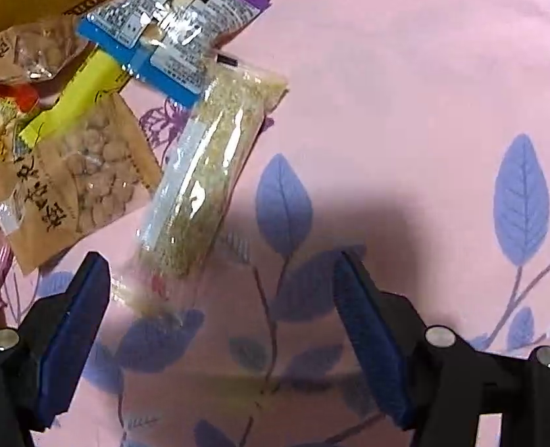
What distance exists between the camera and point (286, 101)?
187 millimetres

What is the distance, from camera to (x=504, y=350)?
15.7cm

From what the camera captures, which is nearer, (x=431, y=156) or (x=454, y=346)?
(x=454, y=346)

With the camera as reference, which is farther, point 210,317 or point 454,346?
point 210,317

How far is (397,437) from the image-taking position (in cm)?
16.4

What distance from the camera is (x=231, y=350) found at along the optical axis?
0.18 meters

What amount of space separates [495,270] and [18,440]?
0.585 feet

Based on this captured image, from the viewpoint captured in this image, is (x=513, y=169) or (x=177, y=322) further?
(x=177, y=322)

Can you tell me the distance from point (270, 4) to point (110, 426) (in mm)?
245

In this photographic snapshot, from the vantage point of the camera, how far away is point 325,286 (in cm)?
17.6

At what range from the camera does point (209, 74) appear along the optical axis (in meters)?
0.18

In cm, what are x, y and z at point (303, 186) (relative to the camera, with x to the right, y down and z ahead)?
(1.3, -1.7, 18.2)

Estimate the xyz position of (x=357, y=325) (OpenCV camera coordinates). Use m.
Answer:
(0.021, 0.027, 0.101)

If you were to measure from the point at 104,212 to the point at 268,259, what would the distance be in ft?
0.28

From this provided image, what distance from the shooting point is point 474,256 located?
0.540ft

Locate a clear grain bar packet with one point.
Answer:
(208, 179)

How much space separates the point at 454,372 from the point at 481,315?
0.346 feet

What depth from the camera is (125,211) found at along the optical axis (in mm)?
195
